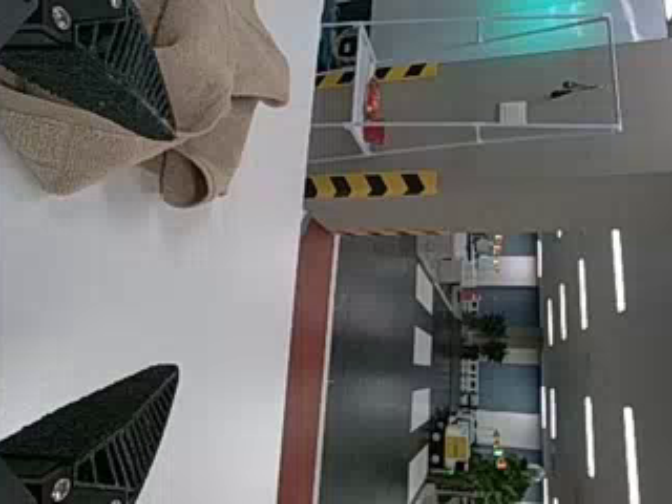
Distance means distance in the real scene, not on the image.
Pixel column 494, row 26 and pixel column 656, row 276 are 362.9 cm apart.
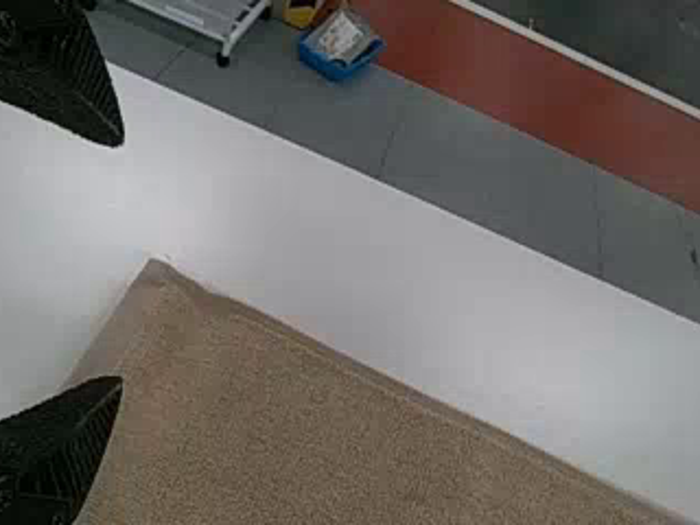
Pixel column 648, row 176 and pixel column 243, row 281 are 230.1 cm apart.
